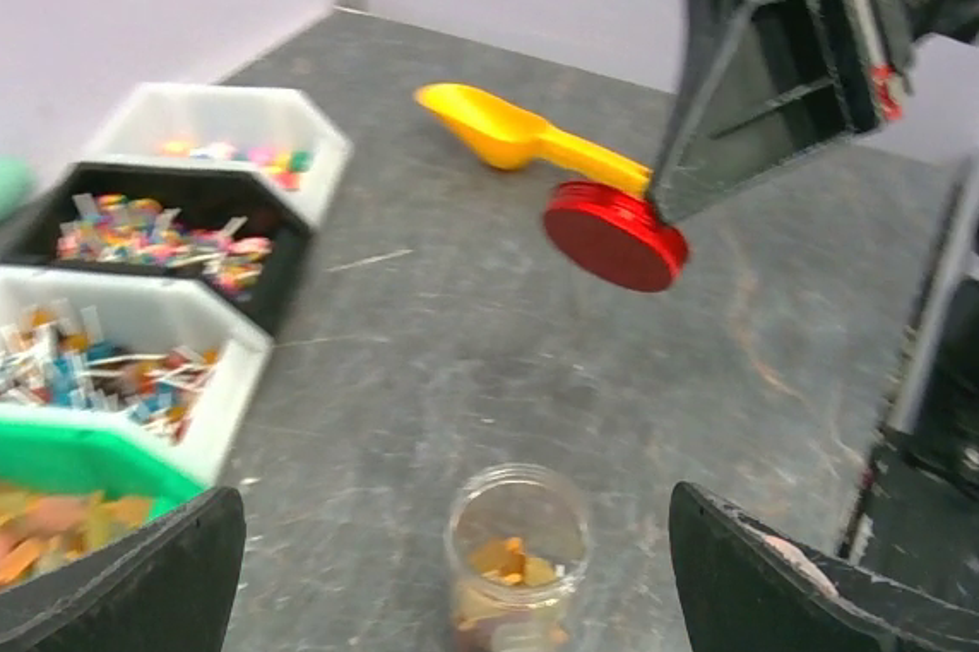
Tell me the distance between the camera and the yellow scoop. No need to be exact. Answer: The estimated depth of the yellow scoop from the camera is 64 cm.
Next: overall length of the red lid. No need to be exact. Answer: The overall length of the red lid works out to 6 cm.
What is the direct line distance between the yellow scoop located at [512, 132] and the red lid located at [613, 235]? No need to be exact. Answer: The segment joining the yellow scoop and the red lid has a length of 39 cm.
